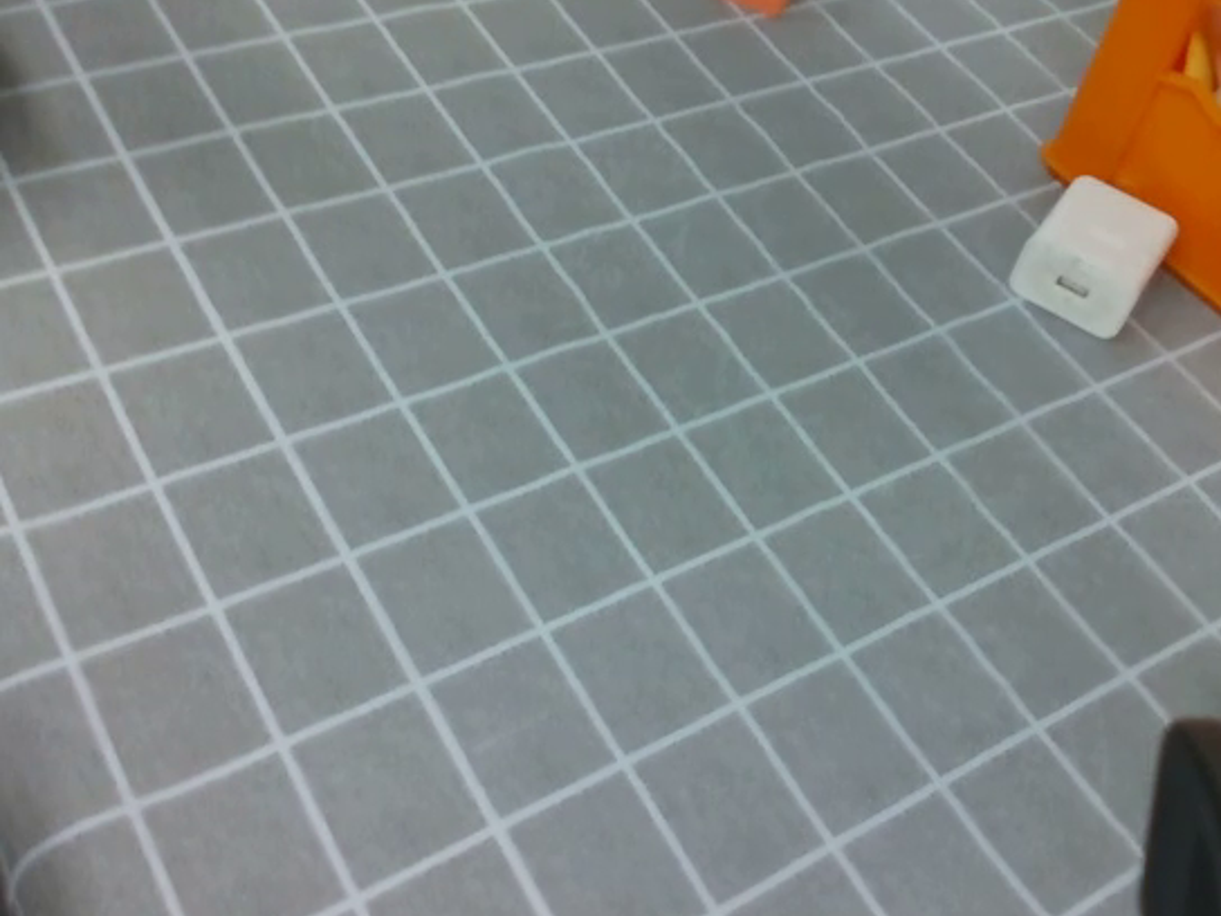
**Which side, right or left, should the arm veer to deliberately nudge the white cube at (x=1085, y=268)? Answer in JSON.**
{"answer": "right"}

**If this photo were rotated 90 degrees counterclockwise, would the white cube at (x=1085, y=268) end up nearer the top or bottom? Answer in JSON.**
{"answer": "top"}

